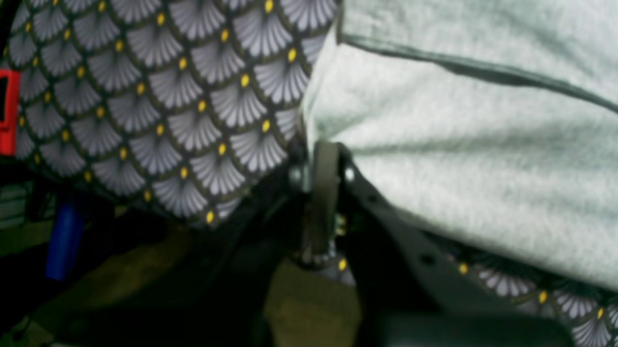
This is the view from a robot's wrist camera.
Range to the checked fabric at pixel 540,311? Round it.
checked fabric not visible

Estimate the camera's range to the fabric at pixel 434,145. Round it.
12 cm

